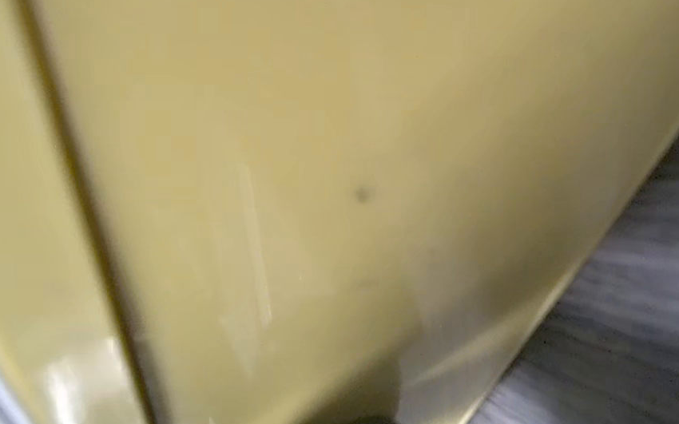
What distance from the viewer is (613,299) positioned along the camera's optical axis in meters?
0.071

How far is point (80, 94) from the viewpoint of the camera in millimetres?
39

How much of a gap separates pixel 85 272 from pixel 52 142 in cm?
1.4

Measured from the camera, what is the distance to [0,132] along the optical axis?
0.039 meters

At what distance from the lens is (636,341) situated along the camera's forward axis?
6.9 cm

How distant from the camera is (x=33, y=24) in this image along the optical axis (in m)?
0.036

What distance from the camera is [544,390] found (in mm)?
90

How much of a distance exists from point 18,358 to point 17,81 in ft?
0.097

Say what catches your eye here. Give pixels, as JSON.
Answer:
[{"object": "yellow bottom drawer", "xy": [383, 34]}]

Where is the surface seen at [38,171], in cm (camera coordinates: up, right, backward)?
(0.3, -2.2, -4.2)

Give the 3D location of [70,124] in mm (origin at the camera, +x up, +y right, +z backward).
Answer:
(6, -19, -40)

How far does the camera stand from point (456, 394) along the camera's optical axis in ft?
0.333

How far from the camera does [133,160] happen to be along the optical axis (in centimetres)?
4.3
